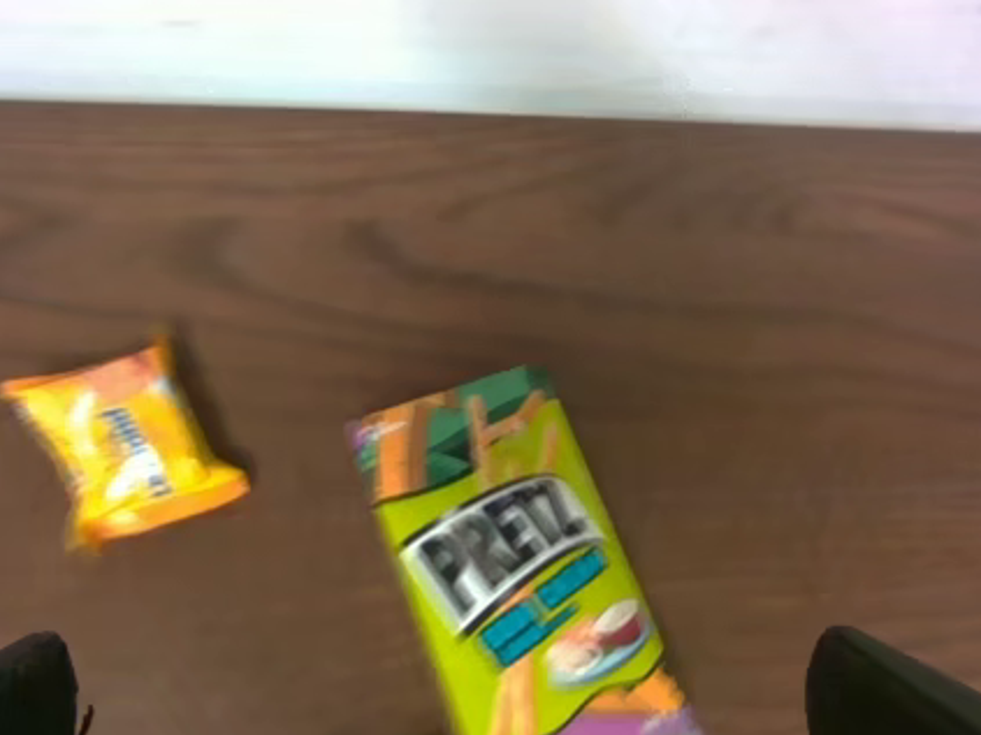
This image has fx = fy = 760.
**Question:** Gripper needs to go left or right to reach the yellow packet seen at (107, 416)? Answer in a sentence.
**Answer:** In this image, the yellow packet seen at (107, 416) sits on the gripper's left.

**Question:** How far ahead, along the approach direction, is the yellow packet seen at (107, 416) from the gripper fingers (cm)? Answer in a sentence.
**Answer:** To be level with the yellow packet seen at (107, 416), the gripper must still advance 17.4 centimeters.

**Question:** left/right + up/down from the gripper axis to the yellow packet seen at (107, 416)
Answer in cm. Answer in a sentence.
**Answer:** The in-plane displacement from the gripper axis to the yellow packet seen at (107, 416) amounts to 11.7 centimeters to the left and 4.2 centimeters down.

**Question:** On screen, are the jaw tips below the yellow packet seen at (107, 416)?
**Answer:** Yes.

